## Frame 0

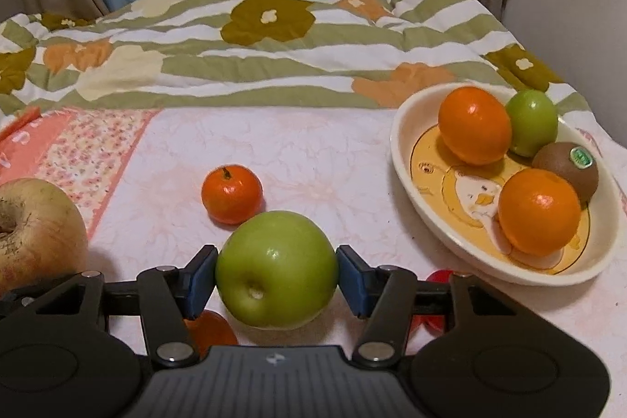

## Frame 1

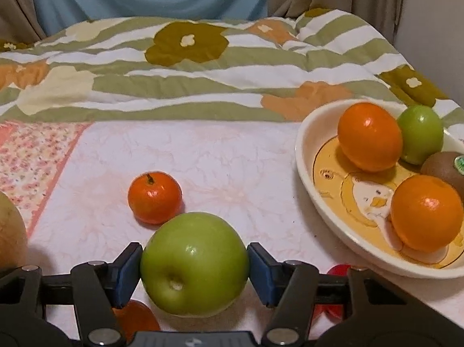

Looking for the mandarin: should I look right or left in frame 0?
Right
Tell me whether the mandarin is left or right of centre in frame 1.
Right
